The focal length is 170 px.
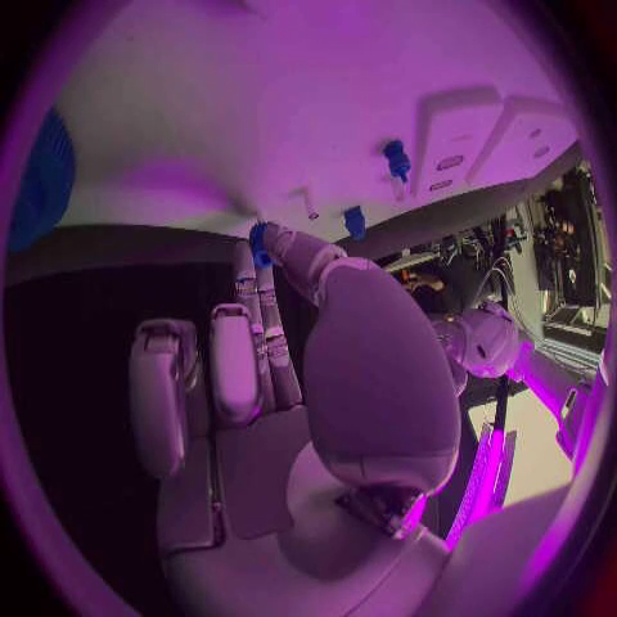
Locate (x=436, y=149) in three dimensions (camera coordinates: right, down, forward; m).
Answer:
(0.087, -0.084, 0.076)

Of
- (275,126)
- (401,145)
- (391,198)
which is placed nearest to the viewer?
(275,126)

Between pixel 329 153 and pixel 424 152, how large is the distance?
0.213 ft

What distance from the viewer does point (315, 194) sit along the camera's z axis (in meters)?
0.127

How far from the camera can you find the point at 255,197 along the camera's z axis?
0.108 meters

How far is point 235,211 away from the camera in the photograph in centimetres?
11.6

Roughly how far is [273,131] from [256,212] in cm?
6.9

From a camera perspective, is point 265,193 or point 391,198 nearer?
point 265,193

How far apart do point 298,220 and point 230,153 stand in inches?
3.95

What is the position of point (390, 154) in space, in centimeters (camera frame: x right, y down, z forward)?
(5.5, -7.9, 8.6)

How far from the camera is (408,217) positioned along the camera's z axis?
0.226m

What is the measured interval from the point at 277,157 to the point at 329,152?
0.031 metres

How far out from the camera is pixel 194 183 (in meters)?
0.075

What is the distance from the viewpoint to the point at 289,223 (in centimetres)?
16.3

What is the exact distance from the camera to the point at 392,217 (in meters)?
0.215

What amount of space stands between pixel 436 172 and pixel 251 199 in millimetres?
148

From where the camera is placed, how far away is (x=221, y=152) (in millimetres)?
65

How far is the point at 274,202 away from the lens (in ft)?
0.402

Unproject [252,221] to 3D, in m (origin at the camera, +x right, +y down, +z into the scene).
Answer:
(-0.044, -0.060, 0.139)

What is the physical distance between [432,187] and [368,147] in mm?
92

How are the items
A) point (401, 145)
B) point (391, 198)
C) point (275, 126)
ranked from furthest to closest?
point (391, 198) > point (401, 145) > point (275, 126)

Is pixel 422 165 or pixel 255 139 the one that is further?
pixel 422 165

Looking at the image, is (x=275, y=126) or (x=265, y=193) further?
(x=265, y=193)
